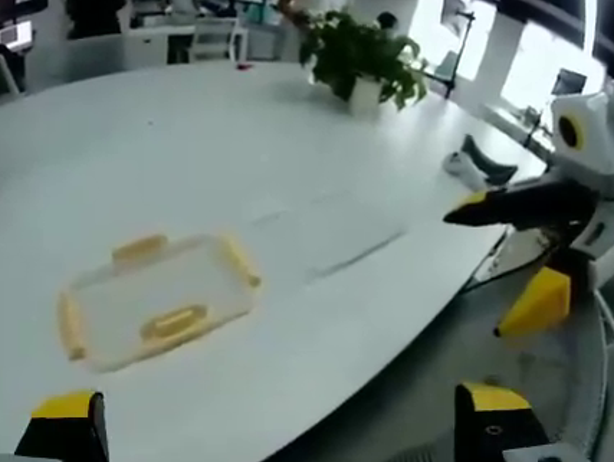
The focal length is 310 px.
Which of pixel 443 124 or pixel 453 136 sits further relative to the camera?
pixel 443 124

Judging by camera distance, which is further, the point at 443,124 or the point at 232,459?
the point at 443,124

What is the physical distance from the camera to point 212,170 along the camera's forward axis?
0.446m

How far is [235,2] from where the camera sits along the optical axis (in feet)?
12.944

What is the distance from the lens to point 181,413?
7.47 inches

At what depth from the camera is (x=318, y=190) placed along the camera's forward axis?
46.7cm

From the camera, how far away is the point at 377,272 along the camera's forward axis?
35.9cm

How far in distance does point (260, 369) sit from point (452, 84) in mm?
2289

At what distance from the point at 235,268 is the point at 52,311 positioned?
20.2cm

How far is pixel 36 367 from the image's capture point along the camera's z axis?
0.549 feet

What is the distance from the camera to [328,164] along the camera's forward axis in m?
0.539

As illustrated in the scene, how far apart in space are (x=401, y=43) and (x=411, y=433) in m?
0.895

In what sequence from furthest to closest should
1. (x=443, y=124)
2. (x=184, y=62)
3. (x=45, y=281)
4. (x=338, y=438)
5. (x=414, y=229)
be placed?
(x=184, y=62) > (x=443, y=124) > (x=414, y=229) > (x=45, y=281) > (x=338, y=438)

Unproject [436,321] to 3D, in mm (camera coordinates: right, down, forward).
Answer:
(158, 106, 333)

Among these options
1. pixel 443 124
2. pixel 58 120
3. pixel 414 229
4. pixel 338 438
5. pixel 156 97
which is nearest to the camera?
pixel 338 438

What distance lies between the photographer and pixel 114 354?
8.15 inches

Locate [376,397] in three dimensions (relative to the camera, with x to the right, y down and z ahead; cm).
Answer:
(6.6, 15.1, 24.5)

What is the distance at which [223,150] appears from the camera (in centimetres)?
50.2

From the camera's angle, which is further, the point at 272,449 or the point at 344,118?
the point at 344,118

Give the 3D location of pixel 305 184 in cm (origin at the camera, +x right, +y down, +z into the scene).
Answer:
(-0.2, -7.1, 47.0)

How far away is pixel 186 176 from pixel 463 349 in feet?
1.391

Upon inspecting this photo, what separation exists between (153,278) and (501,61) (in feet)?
19.134

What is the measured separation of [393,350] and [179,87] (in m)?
0.840
